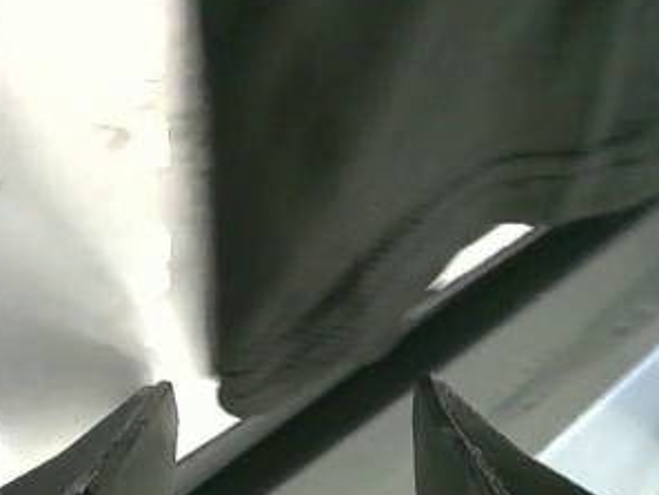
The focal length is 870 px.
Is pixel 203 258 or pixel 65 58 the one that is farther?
pixel 203 258

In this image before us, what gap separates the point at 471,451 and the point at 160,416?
4.9 cm

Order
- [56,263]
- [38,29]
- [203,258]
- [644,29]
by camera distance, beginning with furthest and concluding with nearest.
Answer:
[644,29] > [203,258] > [56,263] > [38,29]

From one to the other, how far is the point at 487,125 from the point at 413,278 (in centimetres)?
3.6

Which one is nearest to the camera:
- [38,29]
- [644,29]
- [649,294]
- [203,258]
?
[38,29]

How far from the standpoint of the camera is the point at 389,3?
0.133 m

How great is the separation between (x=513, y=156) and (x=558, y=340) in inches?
5.16

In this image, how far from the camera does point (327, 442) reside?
216 millimetres

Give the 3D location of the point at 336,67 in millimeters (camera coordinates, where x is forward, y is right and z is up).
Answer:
(133, 1, 27)

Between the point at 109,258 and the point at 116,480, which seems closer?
the point at 116,480

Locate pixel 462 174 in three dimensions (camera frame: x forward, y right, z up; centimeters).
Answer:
(17.9, 2.7, 1.5)

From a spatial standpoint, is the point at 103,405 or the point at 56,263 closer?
the point at 56,263

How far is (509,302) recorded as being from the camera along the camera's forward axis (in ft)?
0.851

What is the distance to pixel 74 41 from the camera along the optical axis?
0.102 m

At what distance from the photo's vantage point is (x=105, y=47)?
0.347 ft

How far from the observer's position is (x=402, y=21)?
13.6 centimetres

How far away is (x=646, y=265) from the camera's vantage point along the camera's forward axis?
1.091 ft

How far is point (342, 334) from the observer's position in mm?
182

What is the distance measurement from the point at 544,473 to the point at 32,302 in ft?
0.234

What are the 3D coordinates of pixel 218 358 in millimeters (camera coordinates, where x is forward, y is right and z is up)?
(159, -21, -21)

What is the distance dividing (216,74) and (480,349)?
0.513ft

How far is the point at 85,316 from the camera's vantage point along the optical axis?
0.128 metres
